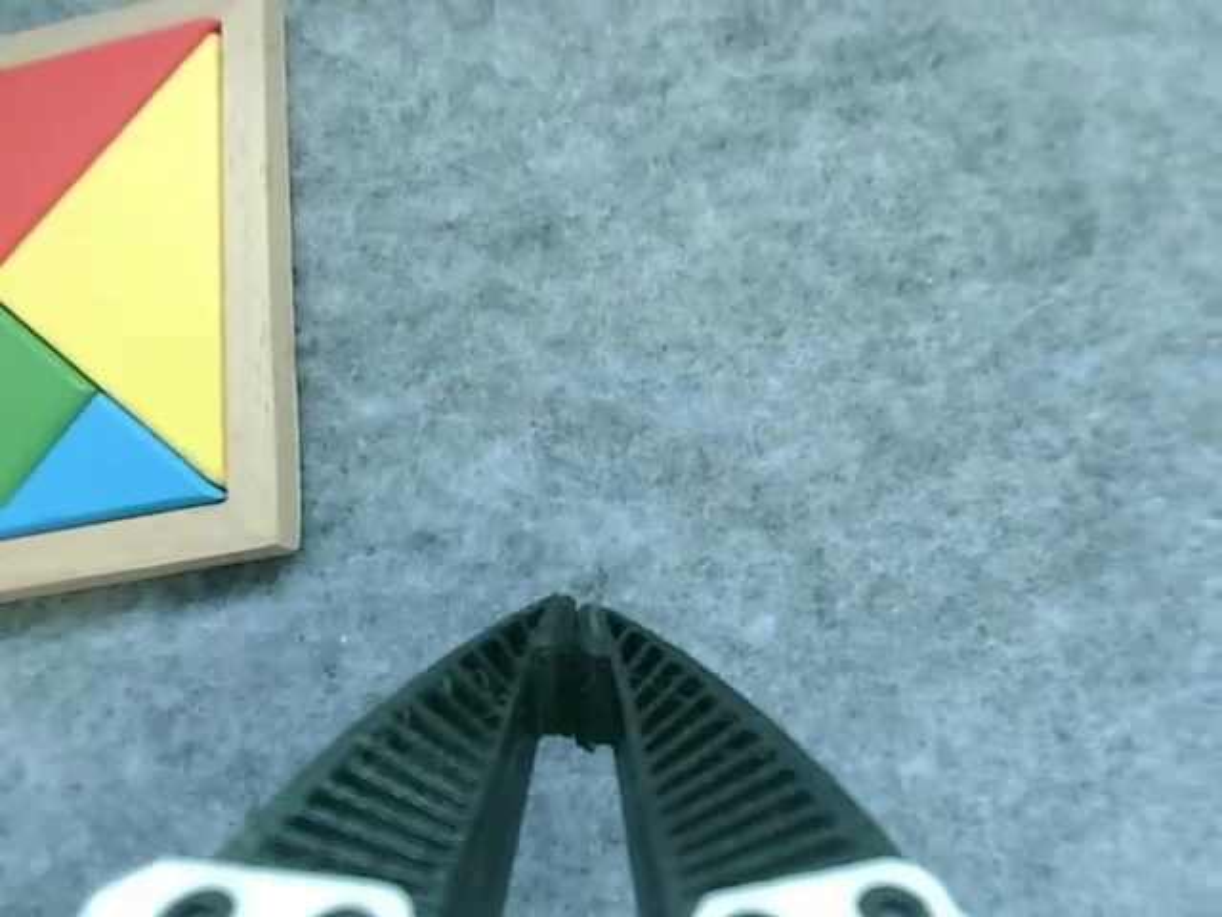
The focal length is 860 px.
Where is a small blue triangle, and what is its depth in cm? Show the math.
Location: (107, 469)
Edge pixels: (92, 399), (112, 518)
Size in pixels = √((112 − 92)² + (518 − 399)²) = 121 px
Physical size ≈ 2.3 cm
Depth = focal length × physical size / size in pixels = 860 × 2.3 / 121 = 16.3 cm
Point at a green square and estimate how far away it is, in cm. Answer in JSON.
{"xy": [44, 392], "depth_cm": 15.8}
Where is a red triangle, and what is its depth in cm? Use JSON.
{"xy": [65, 104], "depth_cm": 17.4}
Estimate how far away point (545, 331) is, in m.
0.158
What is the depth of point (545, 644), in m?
0.113
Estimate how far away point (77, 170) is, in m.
0.170
